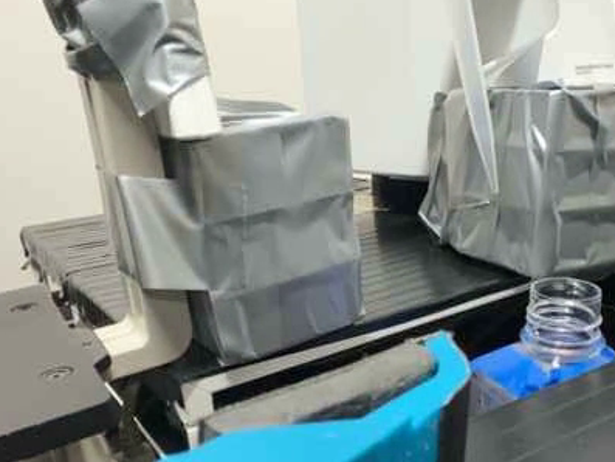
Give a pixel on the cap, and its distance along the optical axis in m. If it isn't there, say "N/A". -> N/A
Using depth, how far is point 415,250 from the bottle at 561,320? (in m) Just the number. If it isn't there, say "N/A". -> 0.194
